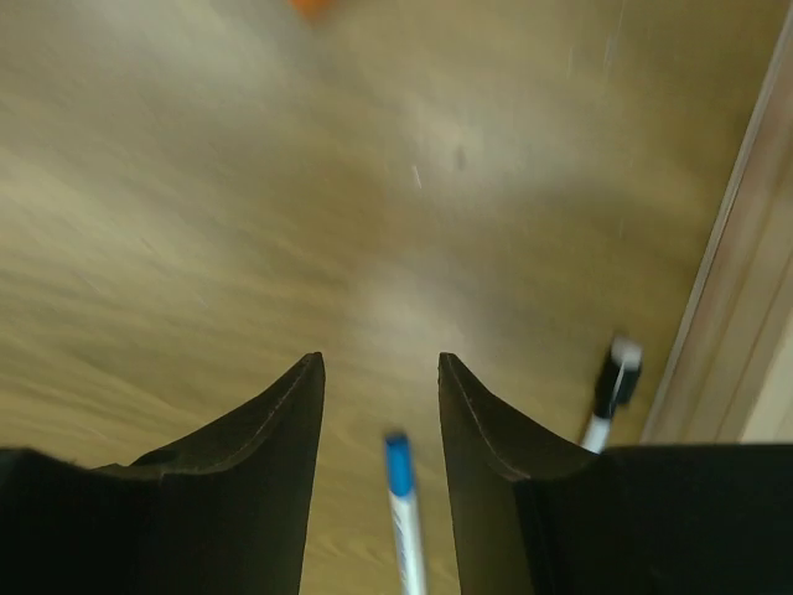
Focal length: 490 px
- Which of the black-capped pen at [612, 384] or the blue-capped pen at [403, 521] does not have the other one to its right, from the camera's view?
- the black-capped pen
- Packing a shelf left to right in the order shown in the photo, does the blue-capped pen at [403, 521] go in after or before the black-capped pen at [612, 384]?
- before
